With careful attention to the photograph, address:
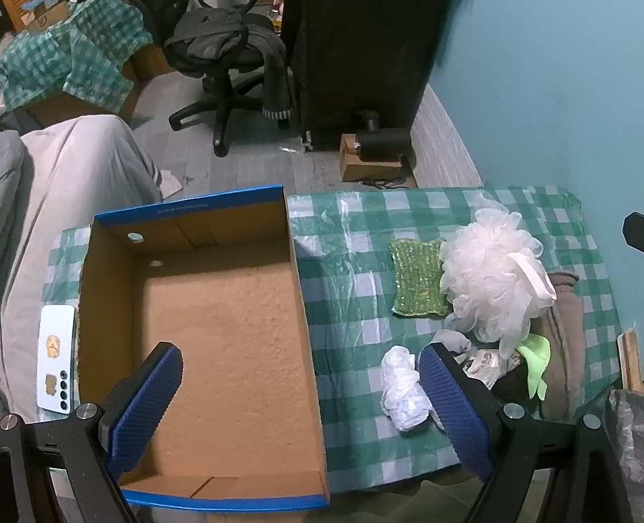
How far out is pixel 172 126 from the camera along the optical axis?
1.317 meters

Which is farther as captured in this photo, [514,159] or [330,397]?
[514,159]

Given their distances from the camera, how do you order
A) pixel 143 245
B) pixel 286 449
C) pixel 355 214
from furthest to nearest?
pixel 355 214 > pixel 143 245 > pixel 286 449

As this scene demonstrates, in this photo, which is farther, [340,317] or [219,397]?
[340,317]

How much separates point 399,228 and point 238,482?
1.237 ft

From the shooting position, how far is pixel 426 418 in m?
0.304

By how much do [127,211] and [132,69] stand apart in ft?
5.893

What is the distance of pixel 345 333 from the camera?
365mm

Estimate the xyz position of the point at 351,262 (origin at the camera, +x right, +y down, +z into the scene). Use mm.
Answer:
(37, 2, 402)

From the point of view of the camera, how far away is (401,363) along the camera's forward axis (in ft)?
1.127

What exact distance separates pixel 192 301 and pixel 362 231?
9.34 inches

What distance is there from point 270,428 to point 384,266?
9.57 inches

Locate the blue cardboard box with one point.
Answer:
(301, 322)

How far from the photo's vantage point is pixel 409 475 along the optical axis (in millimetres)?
298

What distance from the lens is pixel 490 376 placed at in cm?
31.2

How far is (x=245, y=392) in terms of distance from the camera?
32.4cm

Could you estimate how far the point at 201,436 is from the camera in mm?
297

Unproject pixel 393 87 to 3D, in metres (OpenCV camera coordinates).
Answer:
(0.273, -0.635, 1.013)
